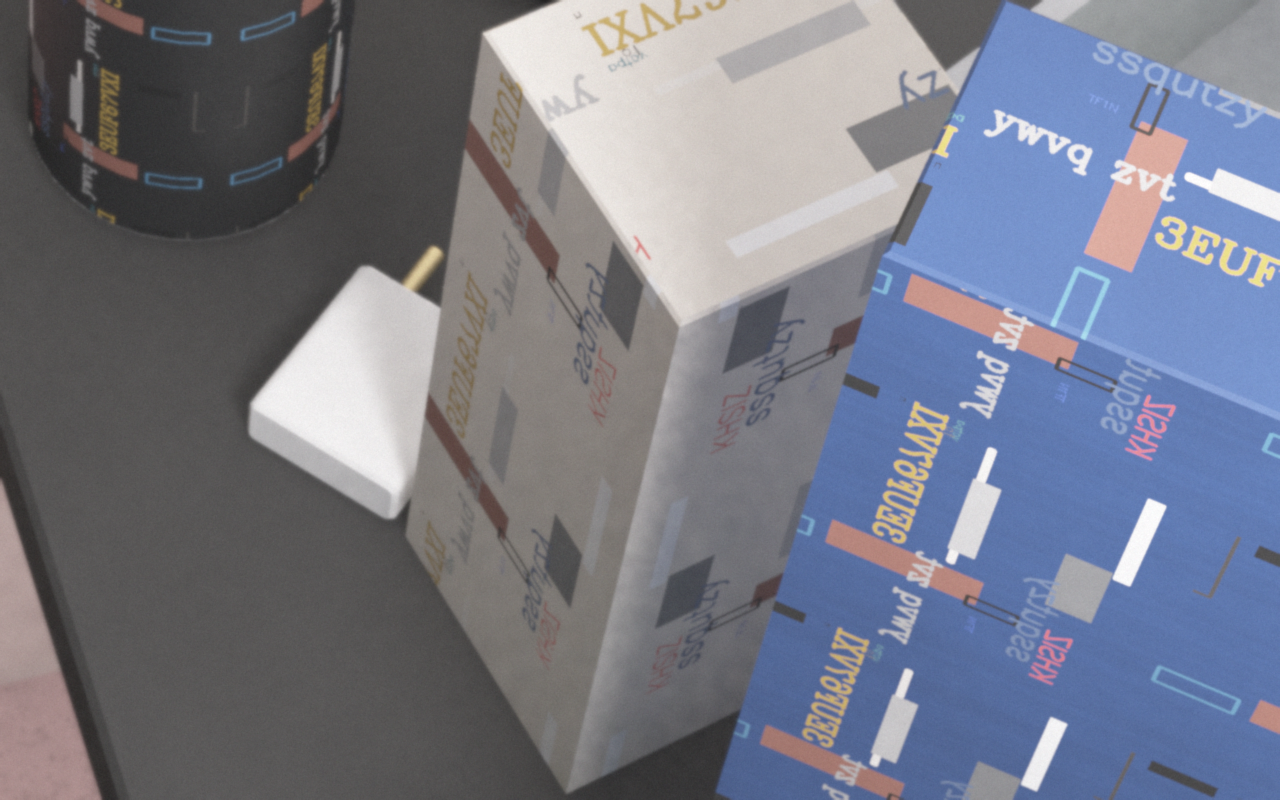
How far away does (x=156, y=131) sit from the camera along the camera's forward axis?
0.98 m

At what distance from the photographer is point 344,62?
1000mm

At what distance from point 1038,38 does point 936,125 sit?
14.4 centimetres

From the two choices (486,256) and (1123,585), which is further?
(486,256)

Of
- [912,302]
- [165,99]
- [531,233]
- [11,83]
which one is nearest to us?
[912,302]

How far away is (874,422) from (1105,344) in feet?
0.17

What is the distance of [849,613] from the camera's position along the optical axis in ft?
2.43

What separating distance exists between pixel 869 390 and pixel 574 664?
0.25 meters

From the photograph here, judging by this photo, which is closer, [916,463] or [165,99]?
[916,463]

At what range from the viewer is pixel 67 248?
1015 mm

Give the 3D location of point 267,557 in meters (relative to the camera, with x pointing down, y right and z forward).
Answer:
(0.035, -0.084, 0.979)

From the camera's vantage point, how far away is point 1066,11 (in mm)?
991

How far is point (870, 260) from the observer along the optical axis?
2.665ft

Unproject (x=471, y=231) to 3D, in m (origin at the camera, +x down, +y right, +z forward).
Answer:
(-0.033, -0.033, 0.868)

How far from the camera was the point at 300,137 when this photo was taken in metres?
1.00

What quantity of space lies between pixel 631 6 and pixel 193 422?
0.697 ft

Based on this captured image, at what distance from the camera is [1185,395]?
2.136 feet
